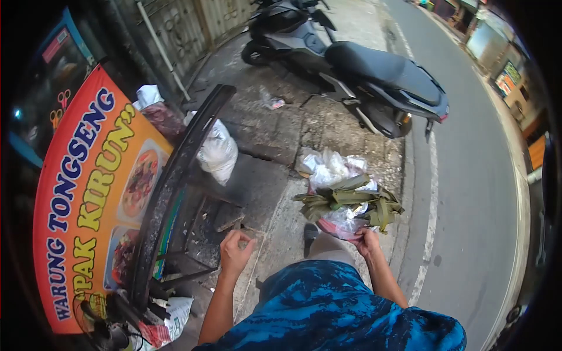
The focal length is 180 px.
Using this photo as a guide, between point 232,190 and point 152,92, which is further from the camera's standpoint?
point 232,190

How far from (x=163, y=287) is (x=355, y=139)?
1739 millimetres

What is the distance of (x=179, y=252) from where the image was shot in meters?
1.128

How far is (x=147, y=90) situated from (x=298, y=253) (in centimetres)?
146.1

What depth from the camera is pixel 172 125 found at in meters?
0.807

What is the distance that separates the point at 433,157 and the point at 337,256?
174.0 cm

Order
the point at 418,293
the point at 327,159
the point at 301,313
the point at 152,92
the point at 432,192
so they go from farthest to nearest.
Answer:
the point at 432,192
the point at 418,293
the point at 152,92
the point at 327,159
the point at 301,313

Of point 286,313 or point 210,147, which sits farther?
point 210,147

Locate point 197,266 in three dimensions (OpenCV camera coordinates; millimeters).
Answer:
(-664, 684, 1177)

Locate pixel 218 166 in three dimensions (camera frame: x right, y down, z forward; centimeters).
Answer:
(-48.7, -9.9, 131.9)

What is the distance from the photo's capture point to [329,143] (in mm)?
1559

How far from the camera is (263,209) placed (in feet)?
4.446

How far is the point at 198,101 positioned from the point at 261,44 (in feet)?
2.626

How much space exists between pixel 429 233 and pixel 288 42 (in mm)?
1934

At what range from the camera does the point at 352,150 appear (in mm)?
1491

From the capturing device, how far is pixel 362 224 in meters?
0.533

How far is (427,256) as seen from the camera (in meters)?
1.064

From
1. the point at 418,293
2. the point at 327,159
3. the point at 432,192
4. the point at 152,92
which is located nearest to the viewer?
the point at 327,159

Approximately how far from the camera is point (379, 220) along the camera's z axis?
1.718ft

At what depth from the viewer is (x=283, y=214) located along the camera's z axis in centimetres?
136.9

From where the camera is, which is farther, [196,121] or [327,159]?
[196,121]

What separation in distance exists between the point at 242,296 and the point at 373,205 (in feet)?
3.847

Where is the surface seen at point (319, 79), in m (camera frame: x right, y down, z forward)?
(0.297, -0.798, 1.251)
